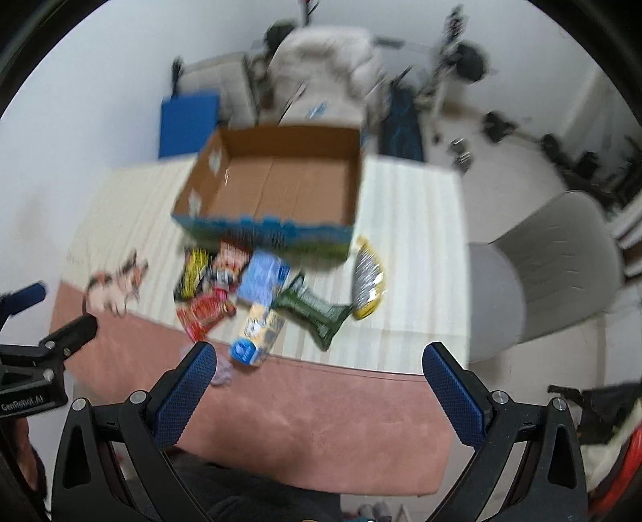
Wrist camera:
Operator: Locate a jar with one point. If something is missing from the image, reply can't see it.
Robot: can't see it
Operator: As seen in the photo, which lies farther from the camera: pixel <206, 178> or the floor near <511, 177>? If something is missing from the image, reply can't see it.
Robot: the floor near <511, 177>
Operator: I'd like the distance from the camera to the green pouch. [mm] No need to be exact. Don't use digits. If something is missing from the image, reply can't see it.
Robot: three hundred eighty-one millimetres
Operator: blue pack visible?
Robot: yes
Operator: Determine whether the cream-blue pack or pixel <452, 167> is closer to the camera. If something is missing from the image, reply can't see it.
Robot: the cream-blue pack
Operator: Which object has the greater depth, pixel <155, 115> or pixel <378, 459>?
Robot: pixel <155, 115>
